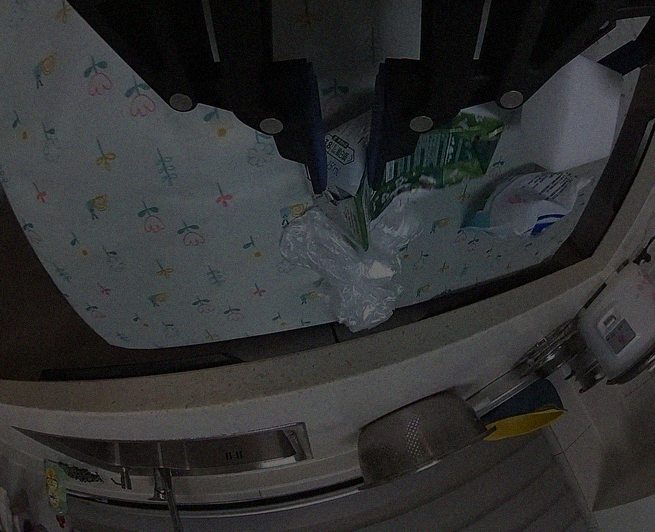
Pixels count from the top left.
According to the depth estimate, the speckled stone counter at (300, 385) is 0.27 m from the camera.
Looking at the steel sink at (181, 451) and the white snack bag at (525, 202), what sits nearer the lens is the white snack bag.
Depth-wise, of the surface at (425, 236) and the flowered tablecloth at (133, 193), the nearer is the flowered tablecloth at (133, 193).
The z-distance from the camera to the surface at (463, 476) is 0.65 m.
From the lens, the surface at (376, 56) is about 0.14 m away.
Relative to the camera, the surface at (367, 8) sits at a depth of 0.11 m.
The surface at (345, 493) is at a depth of 0.64 m.
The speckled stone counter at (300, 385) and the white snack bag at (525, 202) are 0.26 m apart.
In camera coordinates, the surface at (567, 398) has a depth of 0.68 m.
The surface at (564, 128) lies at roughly 0.10 m from the camera.
